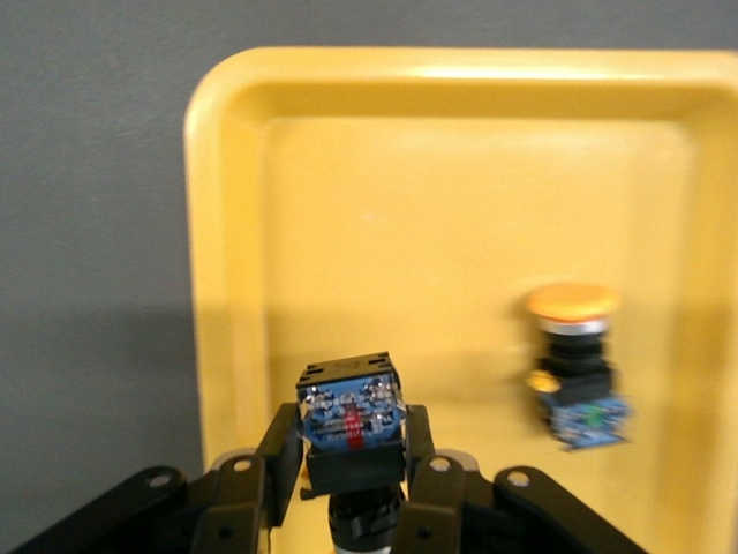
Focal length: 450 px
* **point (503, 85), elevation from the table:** 29 millimetres
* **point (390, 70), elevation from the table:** 32 millimetres
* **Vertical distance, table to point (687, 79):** 28 millimetres
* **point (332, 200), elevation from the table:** 0 millimetres
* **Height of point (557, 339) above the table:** 29 millimetres
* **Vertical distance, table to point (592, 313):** 35 millimetres
